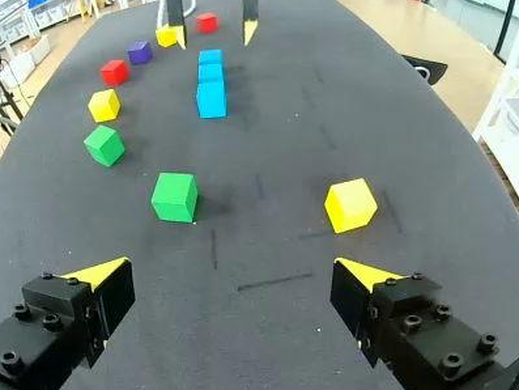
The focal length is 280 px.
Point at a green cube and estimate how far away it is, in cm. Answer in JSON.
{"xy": [175, 195], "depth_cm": 21.5}
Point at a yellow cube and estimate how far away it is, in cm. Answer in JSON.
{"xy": [351, 204], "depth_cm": 19.9}
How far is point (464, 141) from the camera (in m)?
0.270
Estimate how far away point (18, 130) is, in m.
0.352
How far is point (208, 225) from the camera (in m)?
0.229
